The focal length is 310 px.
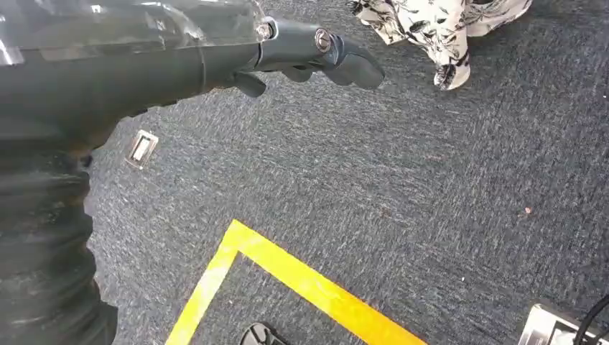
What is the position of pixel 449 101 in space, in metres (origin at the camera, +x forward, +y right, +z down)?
(0.636, 0.290, -0.150)

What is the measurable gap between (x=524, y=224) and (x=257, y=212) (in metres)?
0.554

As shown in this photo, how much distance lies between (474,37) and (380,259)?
50.8 cm

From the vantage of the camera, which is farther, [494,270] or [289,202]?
[289,202]

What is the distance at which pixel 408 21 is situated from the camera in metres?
0.584

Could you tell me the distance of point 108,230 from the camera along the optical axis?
1.007 metres

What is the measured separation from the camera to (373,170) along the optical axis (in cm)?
66.5

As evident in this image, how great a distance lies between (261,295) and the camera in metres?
0.695

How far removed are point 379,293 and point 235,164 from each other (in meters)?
0.496

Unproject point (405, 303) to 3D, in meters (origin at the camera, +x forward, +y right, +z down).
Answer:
(0.561, 0.175, 0.237)

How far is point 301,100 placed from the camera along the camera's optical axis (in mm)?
811

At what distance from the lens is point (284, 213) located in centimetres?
73.1

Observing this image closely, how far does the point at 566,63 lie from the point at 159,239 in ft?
3.414

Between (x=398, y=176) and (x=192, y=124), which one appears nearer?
(x=398, y=176)

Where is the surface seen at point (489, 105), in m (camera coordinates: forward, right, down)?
(0.598, 0.352, -0.135)

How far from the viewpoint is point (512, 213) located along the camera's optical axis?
52.8 cm

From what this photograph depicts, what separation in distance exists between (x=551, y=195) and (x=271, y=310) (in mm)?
581

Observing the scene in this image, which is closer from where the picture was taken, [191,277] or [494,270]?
[494,270]

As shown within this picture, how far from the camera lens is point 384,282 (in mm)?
588

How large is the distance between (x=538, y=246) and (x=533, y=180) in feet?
0.370

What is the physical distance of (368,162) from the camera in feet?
2.217
